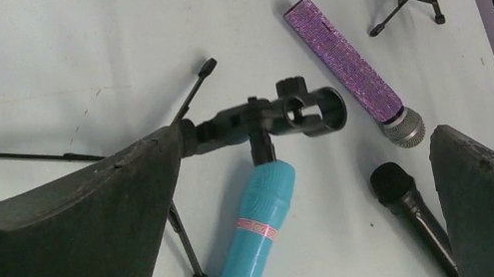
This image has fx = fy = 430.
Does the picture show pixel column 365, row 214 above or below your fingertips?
below
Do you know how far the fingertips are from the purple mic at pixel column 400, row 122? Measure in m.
0.408m
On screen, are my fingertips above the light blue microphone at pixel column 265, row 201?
yes
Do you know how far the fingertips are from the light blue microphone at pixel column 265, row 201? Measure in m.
0.254m
